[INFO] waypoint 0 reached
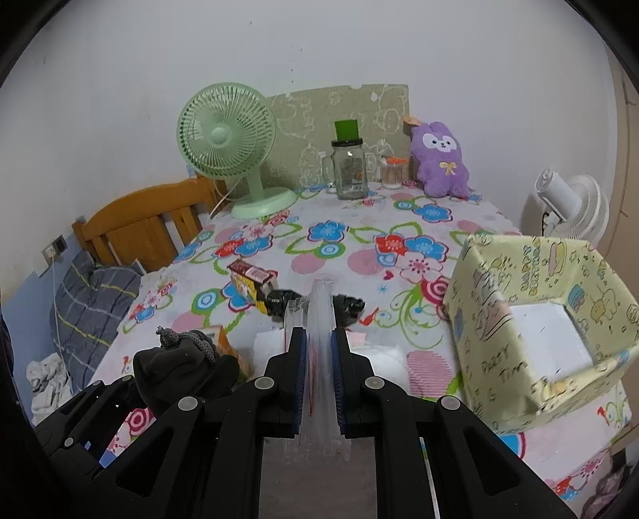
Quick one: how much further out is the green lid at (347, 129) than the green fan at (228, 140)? 63mm
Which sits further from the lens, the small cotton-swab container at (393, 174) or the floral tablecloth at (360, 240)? the small cotton-swab container
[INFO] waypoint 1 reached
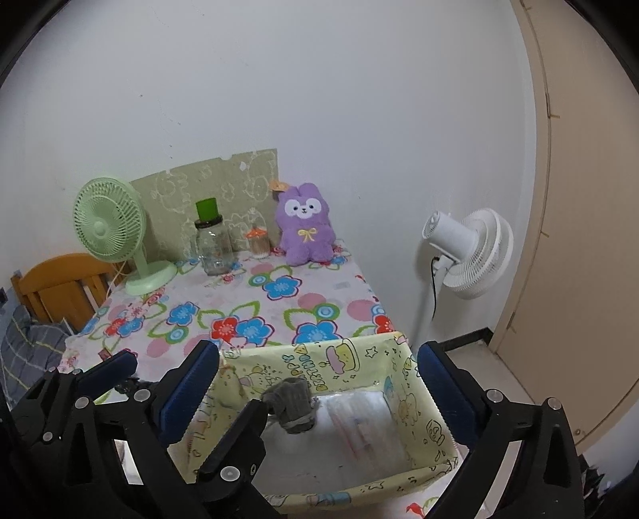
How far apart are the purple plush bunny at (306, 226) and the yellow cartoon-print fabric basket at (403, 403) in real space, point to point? 460mm
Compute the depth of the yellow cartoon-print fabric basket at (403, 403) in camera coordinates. 202mm
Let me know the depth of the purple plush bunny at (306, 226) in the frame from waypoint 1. 580mm
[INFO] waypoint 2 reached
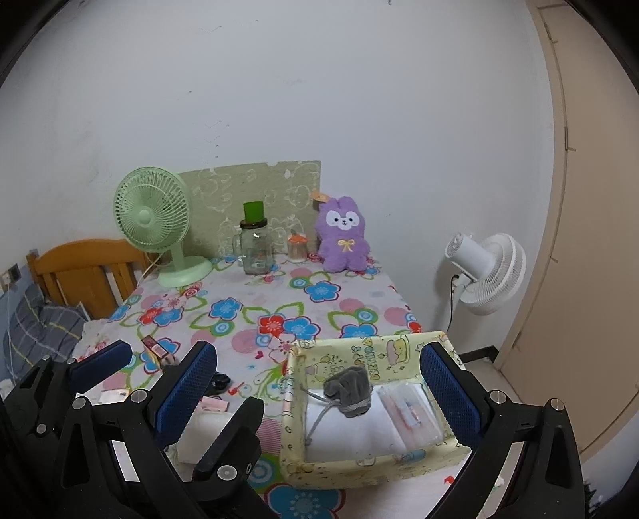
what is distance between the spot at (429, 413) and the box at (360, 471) 161mm
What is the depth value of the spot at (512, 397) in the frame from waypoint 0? 92mm
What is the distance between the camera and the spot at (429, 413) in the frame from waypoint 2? 257mm
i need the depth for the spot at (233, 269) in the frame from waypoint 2 671mm
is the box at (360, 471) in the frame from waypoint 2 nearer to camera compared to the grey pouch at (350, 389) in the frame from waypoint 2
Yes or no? yes
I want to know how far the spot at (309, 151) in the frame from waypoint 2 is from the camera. 638mm
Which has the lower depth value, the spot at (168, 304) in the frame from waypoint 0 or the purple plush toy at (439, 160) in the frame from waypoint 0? the spot at (168, 304) in the frame from waypoint 0
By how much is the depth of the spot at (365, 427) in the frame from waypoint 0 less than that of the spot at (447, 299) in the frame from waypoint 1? 904mm
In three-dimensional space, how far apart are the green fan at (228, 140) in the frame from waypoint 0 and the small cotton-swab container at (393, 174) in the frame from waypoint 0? 394mm
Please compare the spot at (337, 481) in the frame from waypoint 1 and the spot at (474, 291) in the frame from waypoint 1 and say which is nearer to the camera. the spot at (337, 481) in the frame from waypoint 1
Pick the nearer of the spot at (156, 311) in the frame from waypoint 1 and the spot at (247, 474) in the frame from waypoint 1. the spot at (247, 474) in the frame from waypoint 1
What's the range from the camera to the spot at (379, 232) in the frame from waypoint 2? 767mm
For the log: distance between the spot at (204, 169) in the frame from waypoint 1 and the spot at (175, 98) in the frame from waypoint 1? 241mm
